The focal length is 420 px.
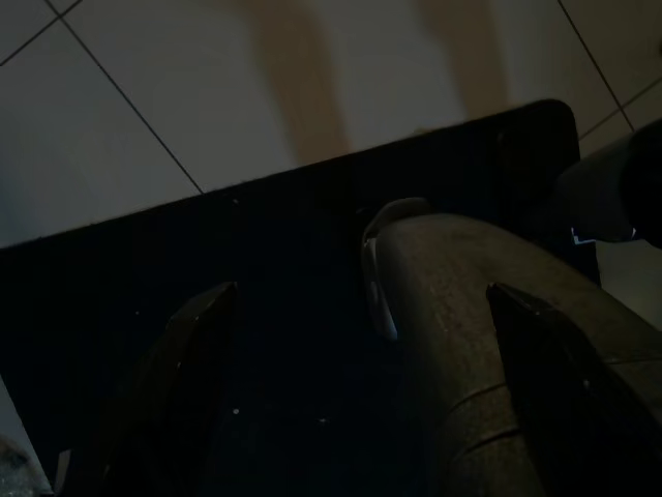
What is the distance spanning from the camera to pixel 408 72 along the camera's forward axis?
0.569 meters

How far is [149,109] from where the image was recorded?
0.568 m

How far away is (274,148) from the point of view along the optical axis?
576 mm

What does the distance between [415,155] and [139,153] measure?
398 mm

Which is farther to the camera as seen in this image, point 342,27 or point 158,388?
point 342,27

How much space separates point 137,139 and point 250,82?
17.6 cm

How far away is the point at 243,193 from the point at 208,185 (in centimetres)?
6.3

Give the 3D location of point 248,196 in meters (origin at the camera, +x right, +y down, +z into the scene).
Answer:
(-0.131, -0.077, 0.633)

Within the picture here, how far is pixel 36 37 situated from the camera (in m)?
0.548

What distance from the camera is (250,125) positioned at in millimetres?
571

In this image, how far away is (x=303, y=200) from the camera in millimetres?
636

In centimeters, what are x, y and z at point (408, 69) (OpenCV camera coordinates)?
(9.9, -24.2, 56.8)

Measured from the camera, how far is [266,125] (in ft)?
1.875

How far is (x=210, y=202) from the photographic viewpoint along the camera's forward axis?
63.3 cm

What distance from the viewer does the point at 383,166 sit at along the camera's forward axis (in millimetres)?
634

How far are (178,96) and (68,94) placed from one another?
0.148 metres

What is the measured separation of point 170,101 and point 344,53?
24.6 cm

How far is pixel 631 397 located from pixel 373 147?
58.2cm

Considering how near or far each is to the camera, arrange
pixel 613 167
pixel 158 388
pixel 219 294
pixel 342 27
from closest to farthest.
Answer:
1. pixel 158 388
2. pixel 219 294
3. pixel 613 167
4. pixel 342 27

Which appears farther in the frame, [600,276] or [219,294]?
[600,276]

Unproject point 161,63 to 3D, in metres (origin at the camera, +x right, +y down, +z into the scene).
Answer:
(-0.233, -0.247, 0.559)

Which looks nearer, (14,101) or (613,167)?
(613,167)

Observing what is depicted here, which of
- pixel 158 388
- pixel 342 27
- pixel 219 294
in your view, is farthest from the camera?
pixel 342 27
